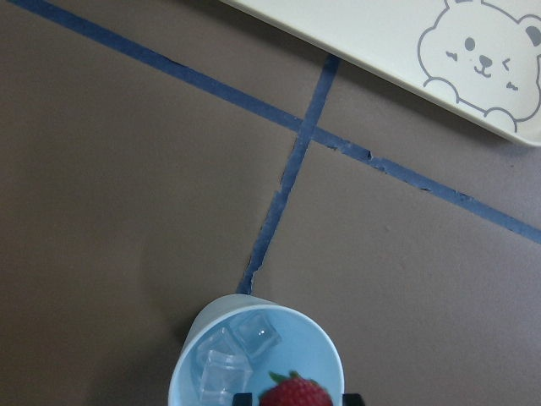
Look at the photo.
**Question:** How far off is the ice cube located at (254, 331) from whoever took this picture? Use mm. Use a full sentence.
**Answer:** Measured from the camera, the ice cube located at (254, 331) is 241 millimeters away.

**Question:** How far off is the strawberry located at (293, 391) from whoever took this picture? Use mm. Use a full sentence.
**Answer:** Measured from the camera, the strawberry located at (293, 391) is 167 millimeters away.

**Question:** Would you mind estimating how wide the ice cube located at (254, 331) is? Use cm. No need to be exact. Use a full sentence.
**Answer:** The estimated width of the ice cube located at (254, 331) is 2 centimeters.

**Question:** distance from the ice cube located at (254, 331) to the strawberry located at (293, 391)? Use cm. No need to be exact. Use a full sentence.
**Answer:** The ice cube located at (254, 331) and the strawberry located at (293, 391) are 8 centimeters apart.

